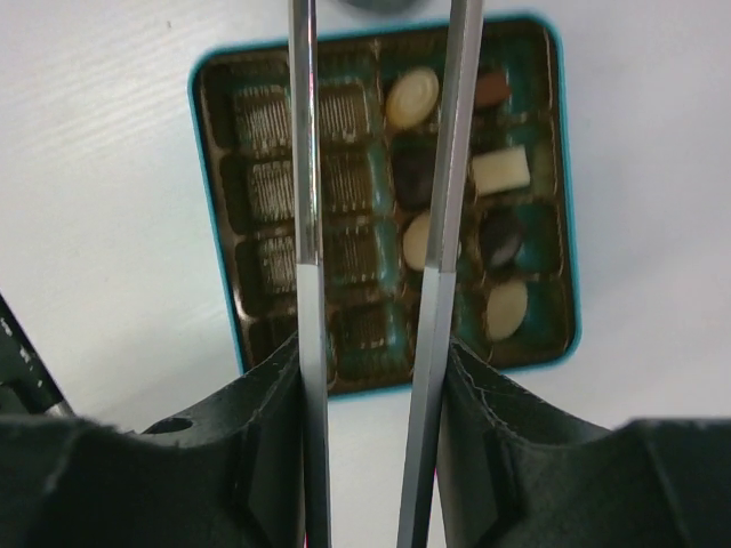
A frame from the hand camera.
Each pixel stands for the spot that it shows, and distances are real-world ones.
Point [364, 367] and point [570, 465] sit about 0.230 m from each other.
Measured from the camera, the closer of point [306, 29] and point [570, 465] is point [570, 465].
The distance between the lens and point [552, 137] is 0.251 m.
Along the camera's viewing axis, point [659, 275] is 0.319 m out.
